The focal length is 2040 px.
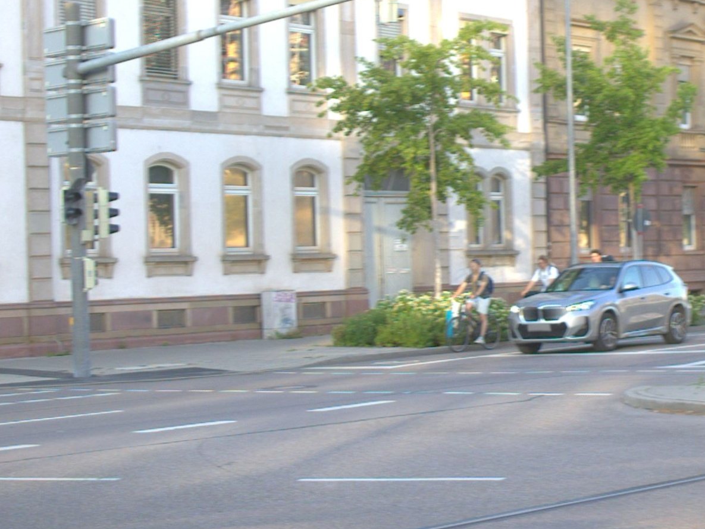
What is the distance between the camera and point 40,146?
38.5 metres

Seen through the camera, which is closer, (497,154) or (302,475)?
(302,475)

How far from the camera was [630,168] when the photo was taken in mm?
50476

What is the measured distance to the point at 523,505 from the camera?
41.8 feet

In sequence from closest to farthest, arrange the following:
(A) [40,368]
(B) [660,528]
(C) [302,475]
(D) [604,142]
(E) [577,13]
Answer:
(B) [660,528], (C) [302,475], (A) [40,368], (D) [604,142], (E) [577,13]

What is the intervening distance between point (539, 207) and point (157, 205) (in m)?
14.6

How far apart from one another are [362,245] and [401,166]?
13.7 feet

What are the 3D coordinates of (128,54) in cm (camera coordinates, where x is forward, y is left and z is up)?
(3372, 370, 345)

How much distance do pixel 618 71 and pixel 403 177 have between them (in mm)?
8401

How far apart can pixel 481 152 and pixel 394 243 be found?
5.77 meters

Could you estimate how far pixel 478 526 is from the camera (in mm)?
11618

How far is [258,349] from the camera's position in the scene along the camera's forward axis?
129ft

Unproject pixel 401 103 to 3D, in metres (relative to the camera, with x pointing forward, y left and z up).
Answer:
(43.02, -1.05, 3.38)

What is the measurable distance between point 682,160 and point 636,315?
41.1 ft

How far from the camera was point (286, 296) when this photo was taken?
44249mm

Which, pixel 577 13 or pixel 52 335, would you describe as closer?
pixel 52 335

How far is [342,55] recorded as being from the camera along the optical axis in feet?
152

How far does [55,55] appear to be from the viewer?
38.8m

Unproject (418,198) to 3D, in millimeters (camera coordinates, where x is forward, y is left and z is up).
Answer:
(49547, -1605, 1589)

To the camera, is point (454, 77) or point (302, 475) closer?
point (302, 475)

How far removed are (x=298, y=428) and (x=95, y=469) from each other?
162 inches

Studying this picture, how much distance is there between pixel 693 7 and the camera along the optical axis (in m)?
59.9

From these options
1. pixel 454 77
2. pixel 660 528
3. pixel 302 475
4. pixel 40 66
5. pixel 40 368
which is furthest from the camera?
pixel 454 77
